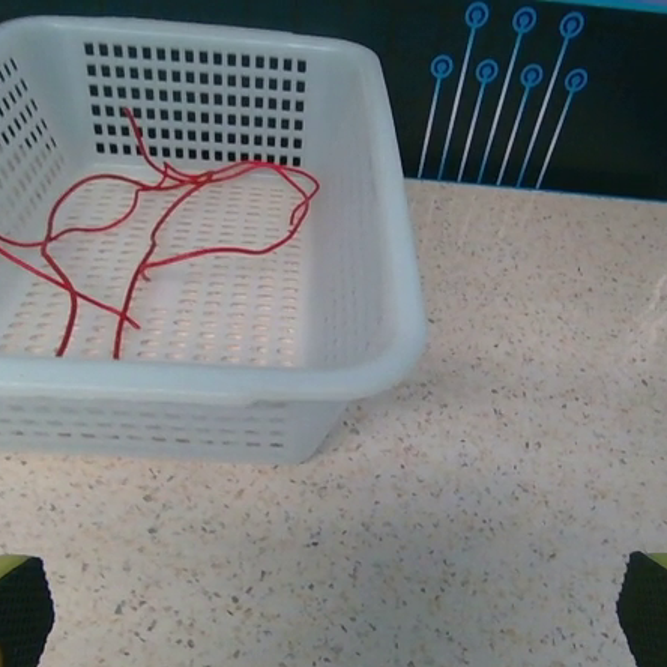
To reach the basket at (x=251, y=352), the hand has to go left.
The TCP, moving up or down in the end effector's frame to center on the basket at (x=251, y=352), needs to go 72 mm down.
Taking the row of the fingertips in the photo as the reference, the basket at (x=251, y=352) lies above it.
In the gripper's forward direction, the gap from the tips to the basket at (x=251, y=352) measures 243 mm.
